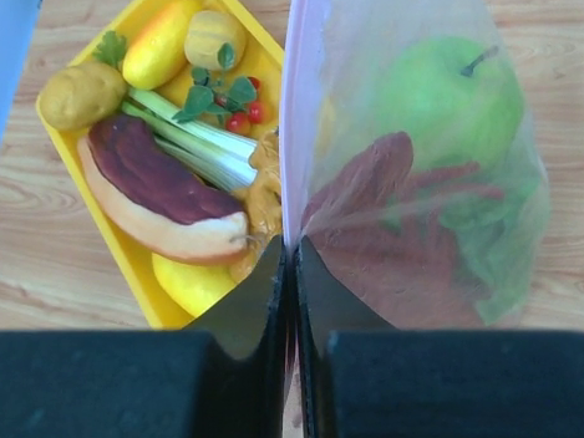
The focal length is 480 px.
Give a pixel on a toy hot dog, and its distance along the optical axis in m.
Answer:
(152, 184), 0.434 m

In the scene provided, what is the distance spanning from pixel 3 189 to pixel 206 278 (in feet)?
1.20

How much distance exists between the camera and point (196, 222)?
0.41 m

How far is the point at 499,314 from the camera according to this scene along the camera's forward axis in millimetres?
366

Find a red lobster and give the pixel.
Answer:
[370,203]

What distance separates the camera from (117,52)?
51.9 cm

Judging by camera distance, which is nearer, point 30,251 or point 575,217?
point 575,217

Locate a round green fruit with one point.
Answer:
[445, 97]

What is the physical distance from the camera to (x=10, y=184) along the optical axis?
2.010 ft

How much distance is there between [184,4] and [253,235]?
0.912 ft

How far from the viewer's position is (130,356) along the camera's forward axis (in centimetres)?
3.5

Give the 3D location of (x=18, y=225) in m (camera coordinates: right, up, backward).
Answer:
(-0.338, -0.008, -0.595)

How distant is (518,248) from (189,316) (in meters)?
0.29

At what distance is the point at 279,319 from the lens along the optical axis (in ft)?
0.29

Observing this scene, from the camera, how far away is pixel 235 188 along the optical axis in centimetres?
42.3

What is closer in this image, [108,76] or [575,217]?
[575,217]

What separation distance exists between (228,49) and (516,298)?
1.127ft

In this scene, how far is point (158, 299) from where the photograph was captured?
1.449 ft

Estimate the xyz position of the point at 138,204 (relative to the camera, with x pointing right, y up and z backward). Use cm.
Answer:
(-13.7, 1.3, -43.3)

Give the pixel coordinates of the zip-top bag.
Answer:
(426, 141)

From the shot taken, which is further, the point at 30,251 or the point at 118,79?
the point at 30,251
